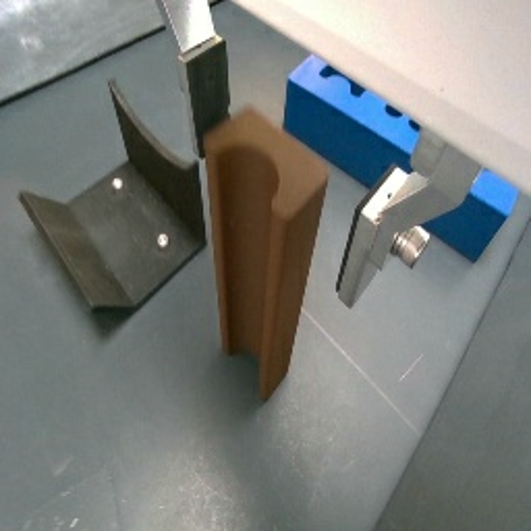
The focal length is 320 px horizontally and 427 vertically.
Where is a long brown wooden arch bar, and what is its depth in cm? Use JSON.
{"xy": [266, 191], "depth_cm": 14.3}
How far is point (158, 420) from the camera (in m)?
0.229
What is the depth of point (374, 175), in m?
0.330
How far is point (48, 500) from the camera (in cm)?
20.4
